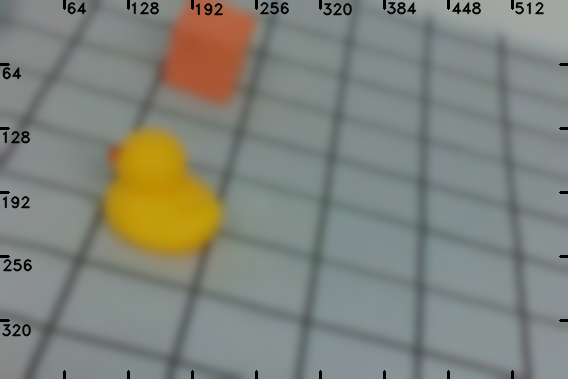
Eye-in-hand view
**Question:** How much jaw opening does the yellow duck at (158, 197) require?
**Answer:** Looks like 4.0 centimetres.

